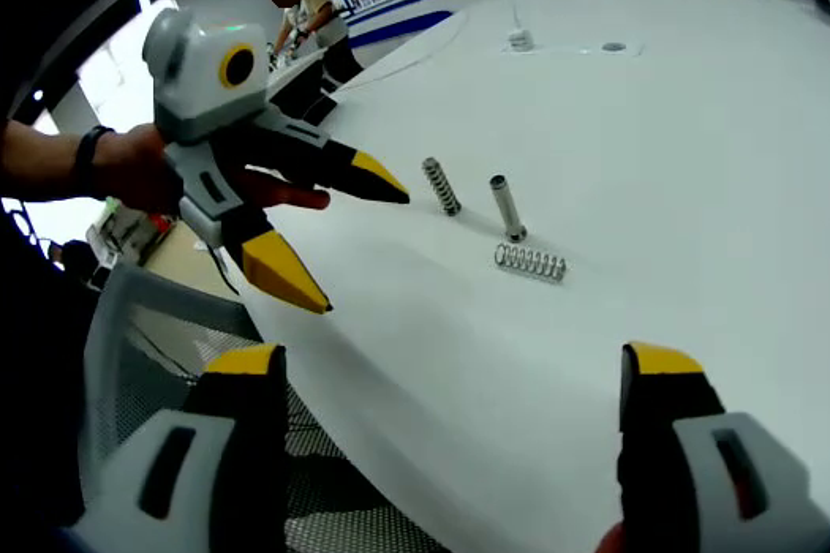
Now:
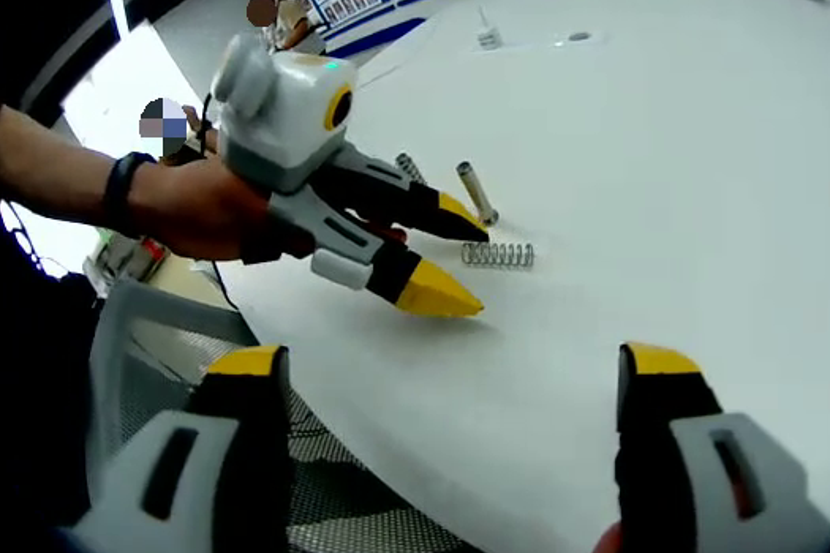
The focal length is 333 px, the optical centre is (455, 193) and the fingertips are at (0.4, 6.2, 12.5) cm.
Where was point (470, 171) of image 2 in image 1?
[504, 186]
